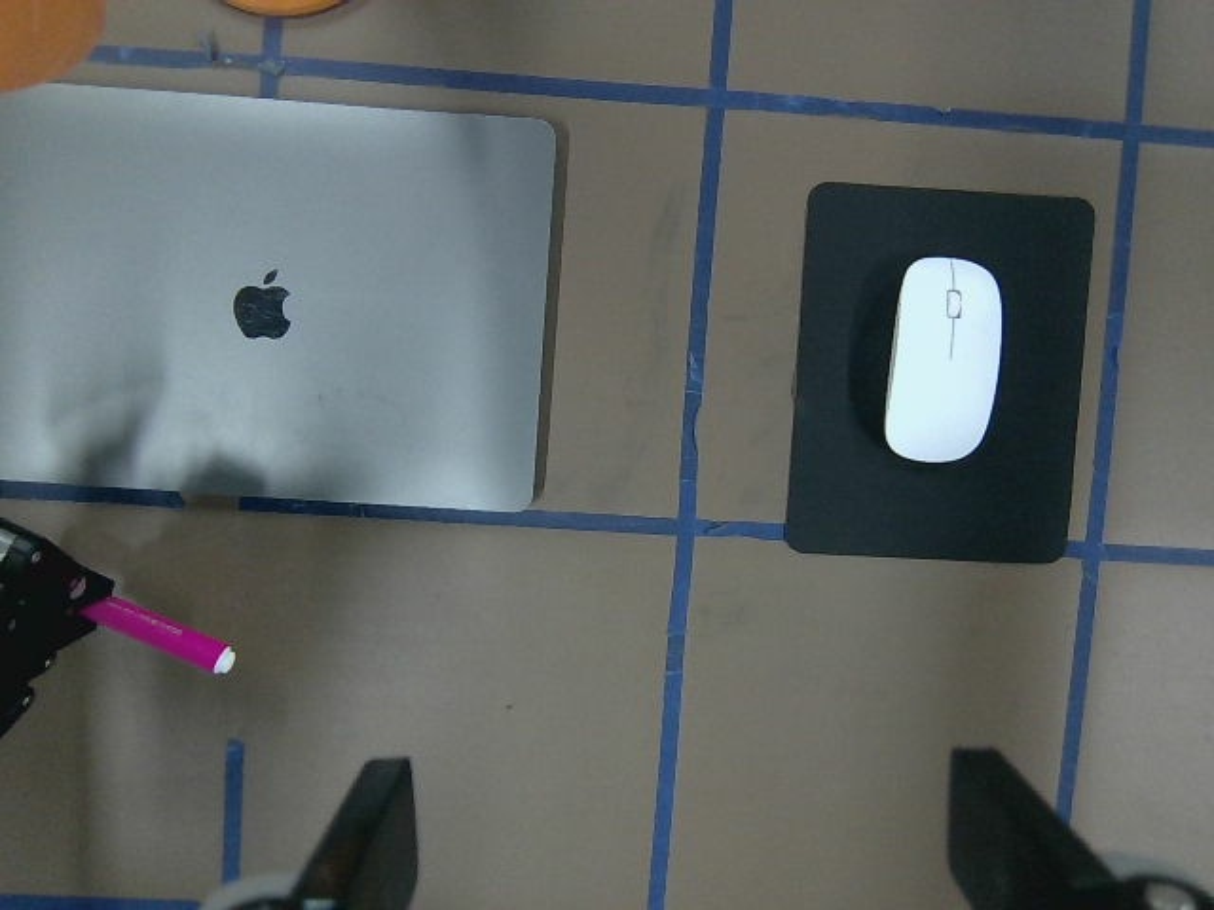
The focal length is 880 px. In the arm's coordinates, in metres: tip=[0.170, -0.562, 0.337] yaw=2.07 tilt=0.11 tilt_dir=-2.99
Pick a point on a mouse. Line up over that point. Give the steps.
Mouse: at (945, 349)
Spot straight below the gripper: (612, 554)
Offset right in the picture ≈ 0.181 m
Offset up in the picture ≈ 0.109 m
Picture right, in the arm's axes = (cos(yaw), sin(yaw)) = (cos(2.07), sin(2.07)) = (-0.479, 0.878)
Picture up, in the arm's axes = (-sin(yaw), cos(yaw)) = (-0.878, -0.479)
Move = offset right × picture right + offset up × picture up = 0.181 × (-0.479, 0.878) + 0.109 × (-0.878, -0.479) = (-0.182, 0.107) m
New position = tip + move = (0.170, -0.562) + (-0.182, 0.107) = (-0.012, -0.455) m
Length of the move = √((-0.182)² + 0.107²) = 0.211 m
Lined up already (within 0.02 m)? 0.211 ≥ 0.02, so no
